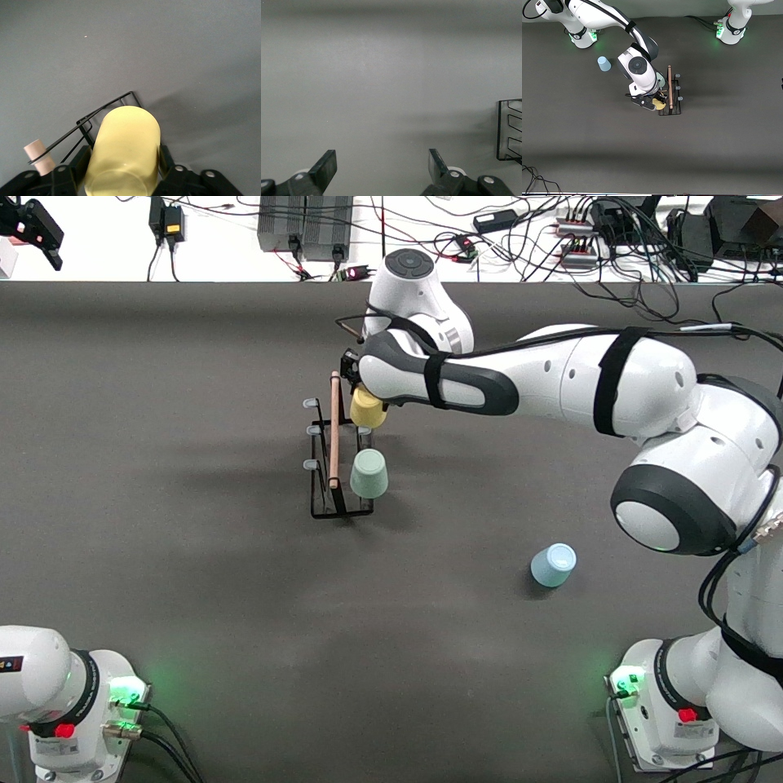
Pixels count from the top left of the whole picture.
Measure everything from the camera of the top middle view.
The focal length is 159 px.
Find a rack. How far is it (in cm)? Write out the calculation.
Pixel: (509, 131)
Endpoints: (509, 99), (509, 160)
Apparent size = 160 - 99 = 61 px
Physical size ≈ 22.9 cm
Depth = focal length · physical size / apparent size = 159 · 22.9 / 61 = 59.7 cm
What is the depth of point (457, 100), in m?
0.571
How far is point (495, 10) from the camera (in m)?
0.525
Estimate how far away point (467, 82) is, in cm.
56.1
